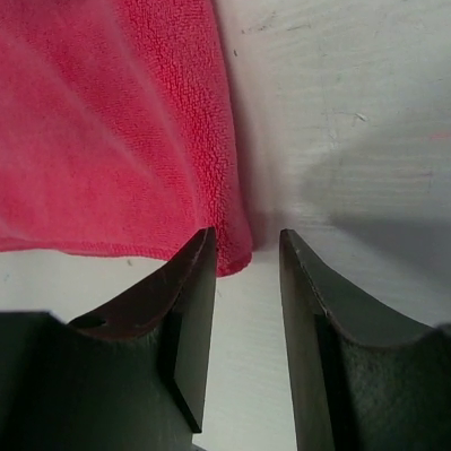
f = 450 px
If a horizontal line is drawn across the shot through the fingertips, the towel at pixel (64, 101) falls above it.
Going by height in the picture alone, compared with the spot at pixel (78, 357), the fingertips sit higher.
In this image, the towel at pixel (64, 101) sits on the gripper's left.
